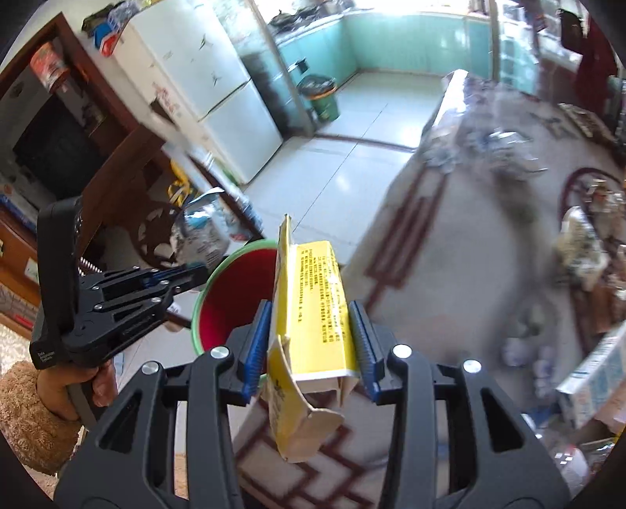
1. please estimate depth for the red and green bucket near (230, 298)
46.4 centimetres
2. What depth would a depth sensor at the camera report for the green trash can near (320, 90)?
155.3 centimetres
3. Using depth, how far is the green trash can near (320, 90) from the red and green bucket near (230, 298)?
169.9 centimetres
